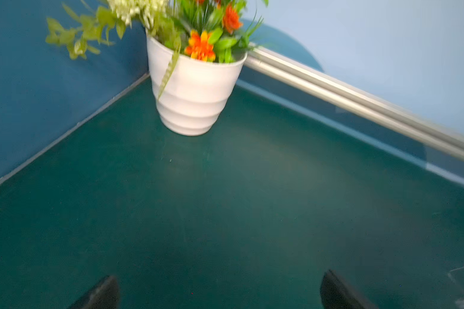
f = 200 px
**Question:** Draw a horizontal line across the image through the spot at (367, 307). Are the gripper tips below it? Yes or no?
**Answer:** no

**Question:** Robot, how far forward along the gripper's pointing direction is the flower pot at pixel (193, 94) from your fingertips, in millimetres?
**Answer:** 169 millimetres

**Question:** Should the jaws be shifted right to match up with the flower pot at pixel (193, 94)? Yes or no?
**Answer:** no

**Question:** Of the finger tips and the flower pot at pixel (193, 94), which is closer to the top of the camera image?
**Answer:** the flower pot at pixel (193, 94)

